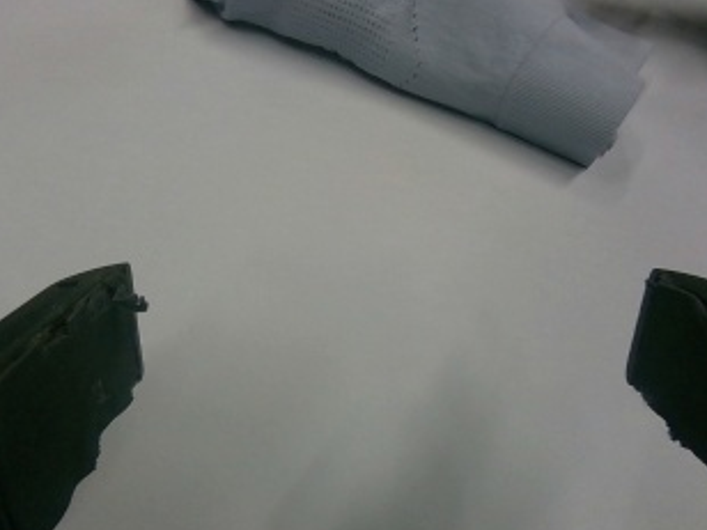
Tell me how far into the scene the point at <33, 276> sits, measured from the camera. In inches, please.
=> About 7.0in
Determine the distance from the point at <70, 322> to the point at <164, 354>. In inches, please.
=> About 4.0in
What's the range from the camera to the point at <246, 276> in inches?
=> About 7.5in
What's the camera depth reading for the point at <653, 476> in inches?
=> About 6.2in
